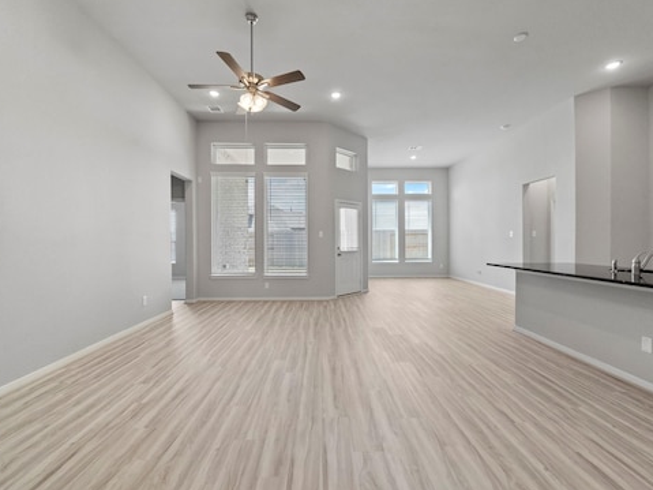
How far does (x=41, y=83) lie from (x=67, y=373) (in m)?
2.49

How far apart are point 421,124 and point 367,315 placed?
3973 millimetres

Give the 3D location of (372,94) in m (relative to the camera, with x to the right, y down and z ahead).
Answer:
(0.73, -2.37, 5.23)

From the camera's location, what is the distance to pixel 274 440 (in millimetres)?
1935

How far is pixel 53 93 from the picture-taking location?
2.99m

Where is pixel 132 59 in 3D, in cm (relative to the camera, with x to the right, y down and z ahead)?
(-246, -236, 423)

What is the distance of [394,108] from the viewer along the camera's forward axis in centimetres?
578

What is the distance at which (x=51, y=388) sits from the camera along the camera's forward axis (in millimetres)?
2613

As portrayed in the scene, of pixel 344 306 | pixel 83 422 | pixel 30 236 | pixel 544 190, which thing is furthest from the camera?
pixel 544 190

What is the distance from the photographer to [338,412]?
7.32ft

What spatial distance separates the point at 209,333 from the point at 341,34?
12.5 ft

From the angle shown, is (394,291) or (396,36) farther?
(394,291)

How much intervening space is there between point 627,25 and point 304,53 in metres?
3.50

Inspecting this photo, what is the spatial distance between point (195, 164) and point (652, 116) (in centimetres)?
747

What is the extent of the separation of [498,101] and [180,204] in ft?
27.8

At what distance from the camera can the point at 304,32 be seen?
3.63m

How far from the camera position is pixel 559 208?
226 inches

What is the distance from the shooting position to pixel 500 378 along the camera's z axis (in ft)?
9.03

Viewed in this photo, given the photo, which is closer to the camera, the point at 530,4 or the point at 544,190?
the point at 530,4

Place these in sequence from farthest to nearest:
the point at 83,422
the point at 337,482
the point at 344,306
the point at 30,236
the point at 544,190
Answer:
the point at 544,190
the point at 344,306
the point at 30,236
the point at 83,422
the point at 337,482

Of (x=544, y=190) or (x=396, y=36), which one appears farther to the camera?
(x=544, y=190)

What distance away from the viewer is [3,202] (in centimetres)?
252

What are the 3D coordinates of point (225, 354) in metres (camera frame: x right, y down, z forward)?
(-1.03, 1.11, 3.41)
